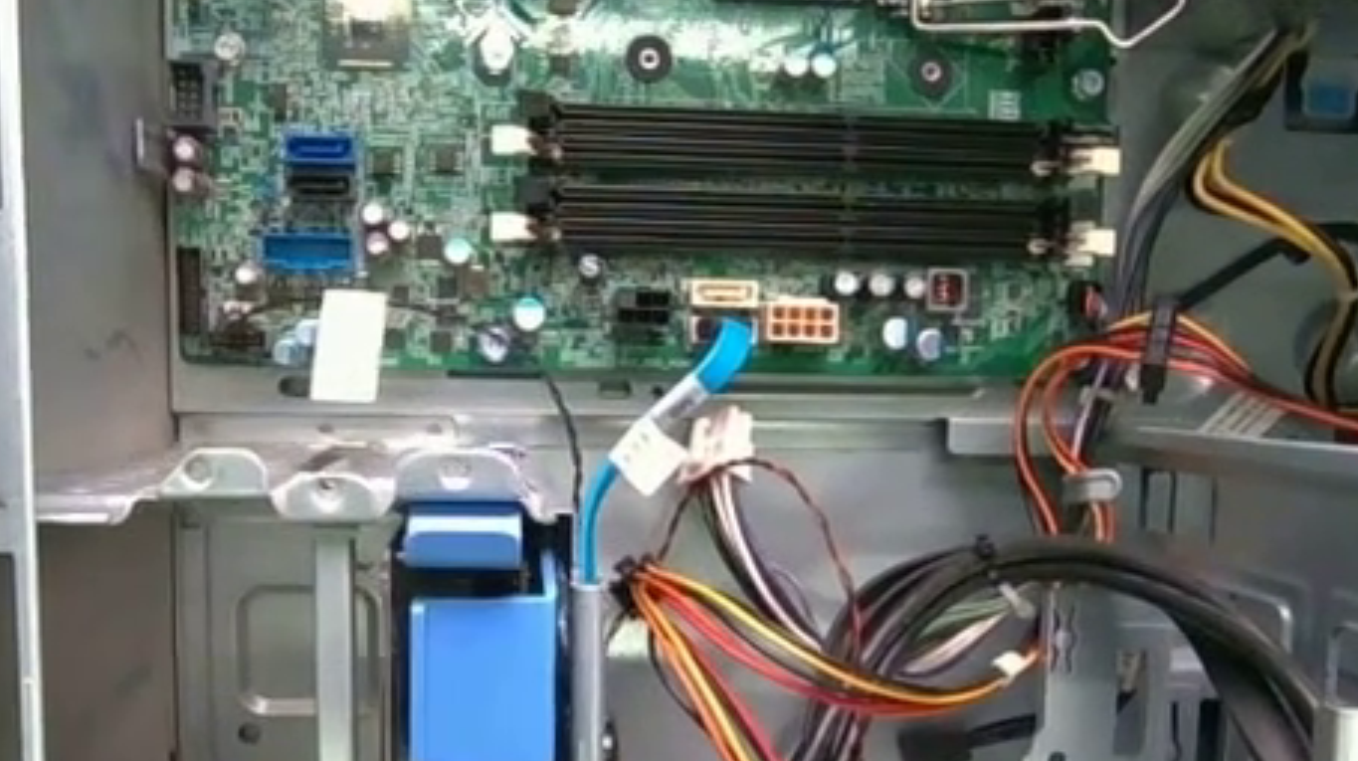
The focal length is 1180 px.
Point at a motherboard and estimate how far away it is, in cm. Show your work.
Pixel: (550, 61)
Edges: (170, 54), (1107, 69)
Apparent span = √((1107 - 170)² + (69 - 54)²) = 937 px
True span ≈ 24.5 cm
Distance = focal length · true span / apparent span = 1180 · 24.5 / 937 = 30.9 cm
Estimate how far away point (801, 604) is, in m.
0.30
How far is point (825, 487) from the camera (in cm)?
33.3
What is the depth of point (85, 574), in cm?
24.9
